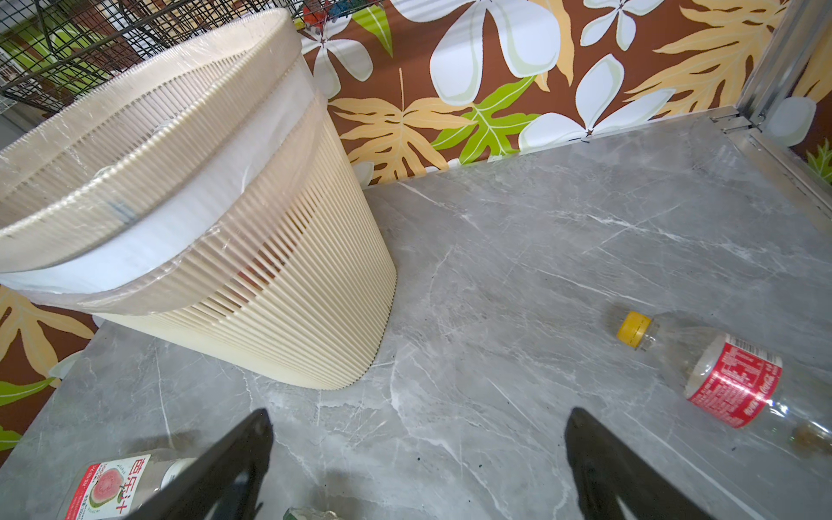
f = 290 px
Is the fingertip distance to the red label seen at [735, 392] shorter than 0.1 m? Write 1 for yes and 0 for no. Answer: 0
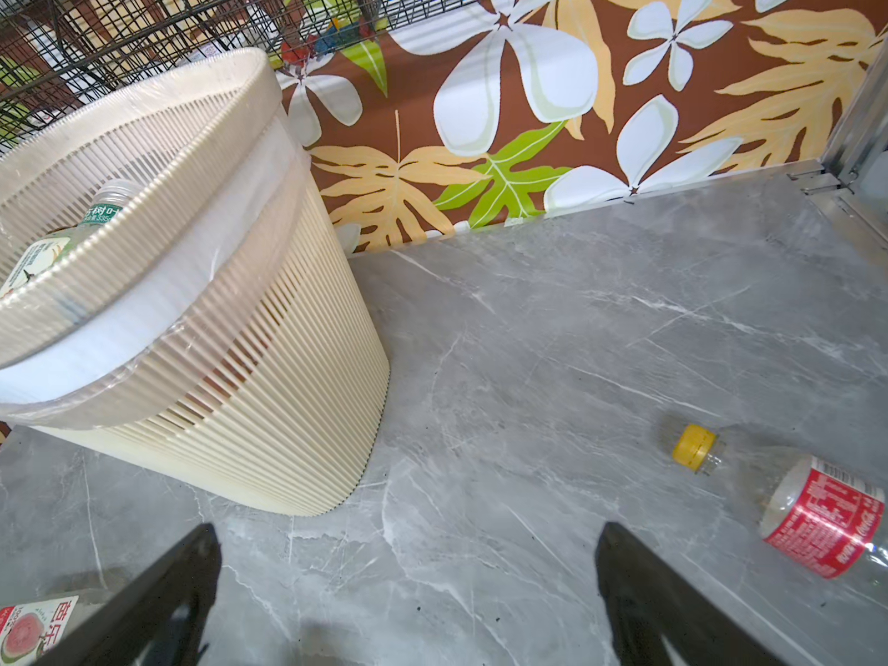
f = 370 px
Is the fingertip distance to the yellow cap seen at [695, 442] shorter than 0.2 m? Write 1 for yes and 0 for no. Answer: 0
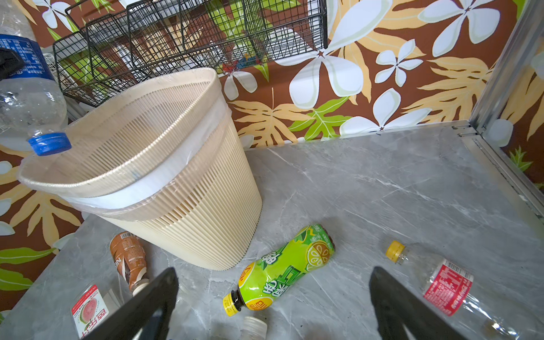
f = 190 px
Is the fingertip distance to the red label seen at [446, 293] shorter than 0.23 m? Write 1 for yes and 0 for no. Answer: 0
